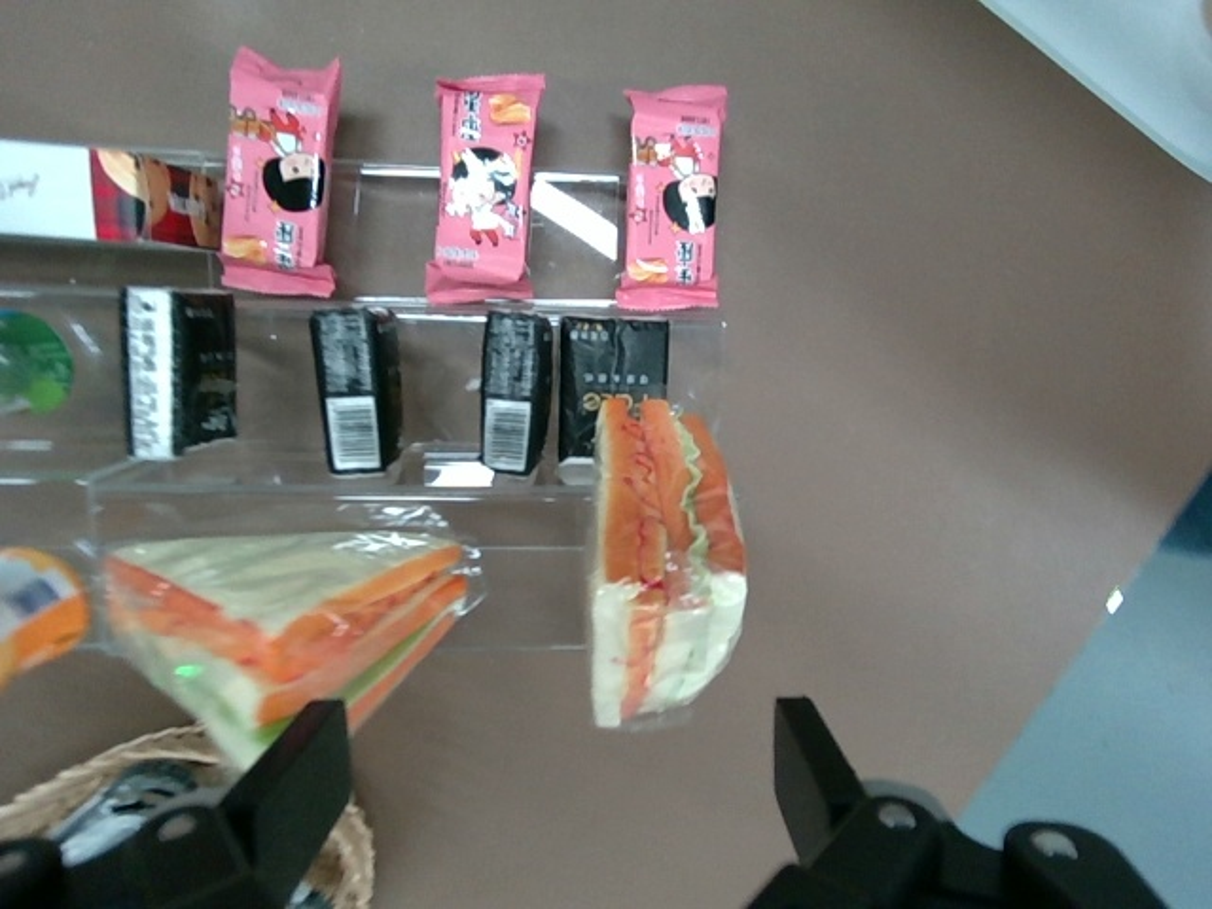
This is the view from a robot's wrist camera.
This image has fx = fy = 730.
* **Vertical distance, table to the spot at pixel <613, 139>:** 0.0 cm
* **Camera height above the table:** 47.2 cm
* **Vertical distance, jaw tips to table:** 32.8 cm
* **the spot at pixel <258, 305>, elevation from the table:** 4.6 cm
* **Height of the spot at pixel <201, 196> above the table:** 5.2 cm
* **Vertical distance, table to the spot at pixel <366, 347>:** 14.2 cm
